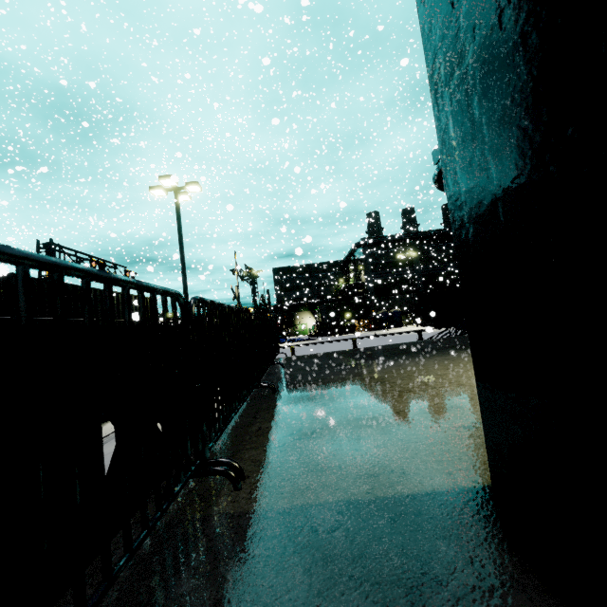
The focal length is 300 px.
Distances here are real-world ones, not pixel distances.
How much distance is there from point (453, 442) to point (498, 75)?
1.67 m

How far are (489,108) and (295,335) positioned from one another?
209 feet

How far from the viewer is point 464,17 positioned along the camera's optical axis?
1.01m

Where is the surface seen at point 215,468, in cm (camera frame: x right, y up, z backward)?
(-42, -79, -147)

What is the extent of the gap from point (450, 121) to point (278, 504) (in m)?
1.71

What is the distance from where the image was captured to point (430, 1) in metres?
1.21

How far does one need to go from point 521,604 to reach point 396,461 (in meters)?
0.81

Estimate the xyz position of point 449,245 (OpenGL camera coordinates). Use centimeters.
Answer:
(2380, 954, -4962)

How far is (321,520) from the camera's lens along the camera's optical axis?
1165 mm

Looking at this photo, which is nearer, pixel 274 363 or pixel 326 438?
pixel 326 438

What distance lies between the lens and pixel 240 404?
244 centimetres

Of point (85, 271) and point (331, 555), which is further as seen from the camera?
point (331, 555)

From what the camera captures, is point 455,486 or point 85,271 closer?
point 85,271

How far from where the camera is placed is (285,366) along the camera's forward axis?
5742 millimetres

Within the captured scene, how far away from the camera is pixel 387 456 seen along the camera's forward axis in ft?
5.31

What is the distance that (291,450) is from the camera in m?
1.84

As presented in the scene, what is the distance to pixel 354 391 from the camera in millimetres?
3156

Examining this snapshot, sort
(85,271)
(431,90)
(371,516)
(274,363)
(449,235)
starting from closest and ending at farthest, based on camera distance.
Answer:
(85,271) → (371,516) → (431,90) → (274,363) → (449,235)

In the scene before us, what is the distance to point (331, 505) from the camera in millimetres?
1247

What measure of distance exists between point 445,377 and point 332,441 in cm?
190

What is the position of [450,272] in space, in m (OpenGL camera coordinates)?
(23.75, 5.00, -49.19)

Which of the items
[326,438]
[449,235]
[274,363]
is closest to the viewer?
[326,438]

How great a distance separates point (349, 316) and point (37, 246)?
38.6m
